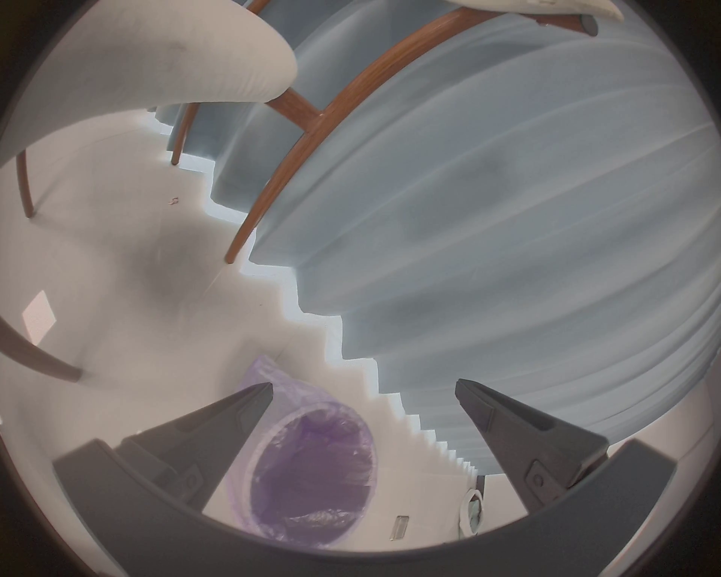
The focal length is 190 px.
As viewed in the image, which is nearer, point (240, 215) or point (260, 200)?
point (260, 200)

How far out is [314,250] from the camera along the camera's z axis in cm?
48.3

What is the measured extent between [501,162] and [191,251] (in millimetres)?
651

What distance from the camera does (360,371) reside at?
69.9 centimetres

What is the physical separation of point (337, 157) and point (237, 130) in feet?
0.91

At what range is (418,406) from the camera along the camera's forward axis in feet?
2.39

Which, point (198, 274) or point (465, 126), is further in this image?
point (198, 274)

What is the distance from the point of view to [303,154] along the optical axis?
0.23 meters

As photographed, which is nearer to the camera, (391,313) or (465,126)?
(465,126)

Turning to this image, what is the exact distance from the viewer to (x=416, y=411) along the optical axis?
0.74 m

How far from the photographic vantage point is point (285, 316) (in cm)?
52.0

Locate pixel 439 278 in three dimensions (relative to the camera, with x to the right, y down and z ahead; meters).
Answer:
(0.173, -0.024, 0.410)

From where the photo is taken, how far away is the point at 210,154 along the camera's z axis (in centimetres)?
40.5

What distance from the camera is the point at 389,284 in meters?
0.42

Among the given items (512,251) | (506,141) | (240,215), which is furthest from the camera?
(240,215)

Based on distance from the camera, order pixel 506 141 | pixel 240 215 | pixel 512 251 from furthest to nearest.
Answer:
pixel 240 215 > pixel 512 251 > pixel 506 141

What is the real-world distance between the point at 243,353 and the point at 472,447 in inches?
49.28

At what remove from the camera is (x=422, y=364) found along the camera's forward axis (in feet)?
1.91

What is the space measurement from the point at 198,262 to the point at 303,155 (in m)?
0.35

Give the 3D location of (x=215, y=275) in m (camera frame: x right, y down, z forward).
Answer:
(-0.345, -0.033, 0.398)

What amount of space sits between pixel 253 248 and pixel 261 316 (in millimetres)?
171

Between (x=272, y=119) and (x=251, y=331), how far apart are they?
46.5cm

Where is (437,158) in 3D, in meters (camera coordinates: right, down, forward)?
(0.135, -0.229, 0.289)
